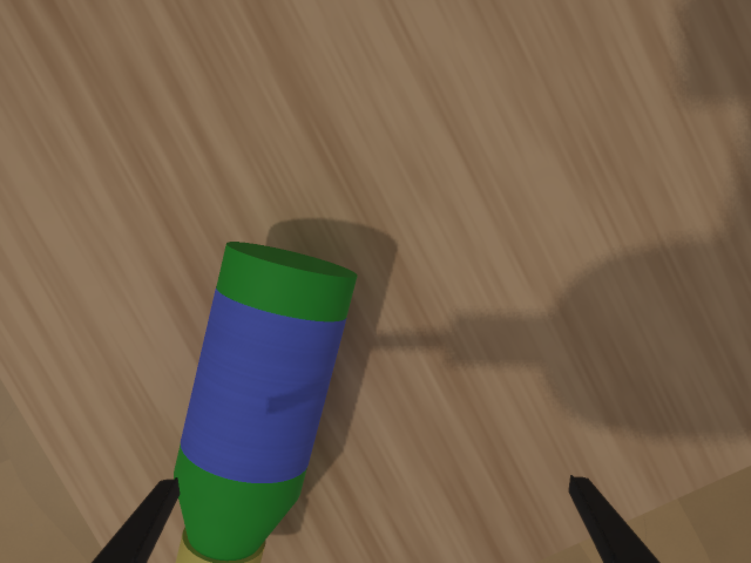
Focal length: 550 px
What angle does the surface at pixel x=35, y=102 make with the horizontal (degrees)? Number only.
0

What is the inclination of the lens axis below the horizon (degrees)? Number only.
83

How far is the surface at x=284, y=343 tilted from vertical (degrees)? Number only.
72

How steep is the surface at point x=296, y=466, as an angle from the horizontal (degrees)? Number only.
61

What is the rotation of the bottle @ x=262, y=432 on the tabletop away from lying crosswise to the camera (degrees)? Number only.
75

